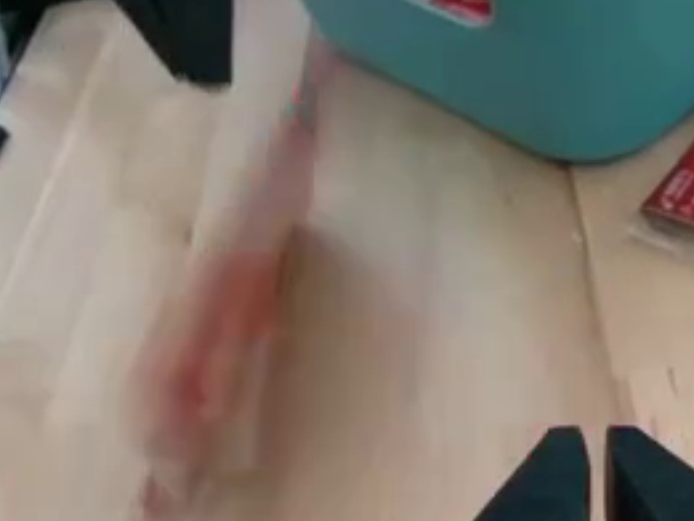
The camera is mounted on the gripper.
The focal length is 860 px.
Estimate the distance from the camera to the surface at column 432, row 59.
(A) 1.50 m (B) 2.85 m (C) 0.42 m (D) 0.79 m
(C)
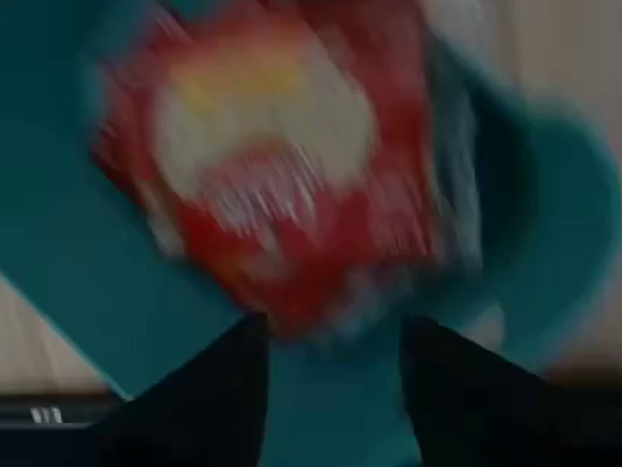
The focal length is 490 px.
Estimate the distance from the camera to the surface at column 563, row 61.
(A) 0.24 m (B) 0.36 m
(A)
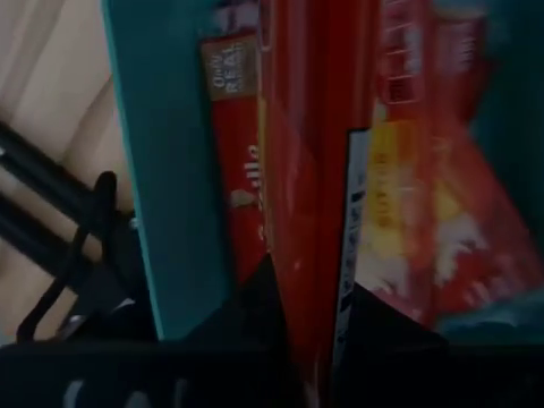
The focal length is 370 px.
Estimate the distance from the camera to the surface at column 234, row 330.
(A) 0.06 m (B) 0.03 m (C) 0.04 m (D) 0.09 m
(A)
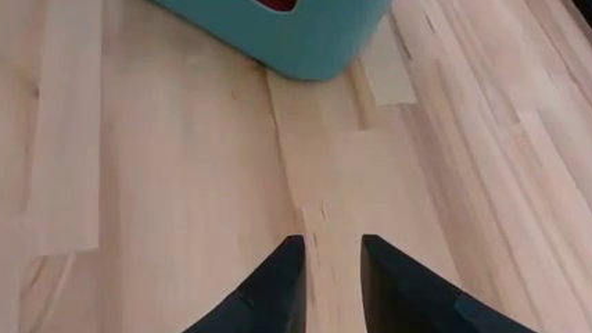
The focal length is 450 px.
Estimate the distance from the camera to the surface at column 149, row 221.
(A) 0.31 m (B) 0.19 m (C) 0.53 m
(A)
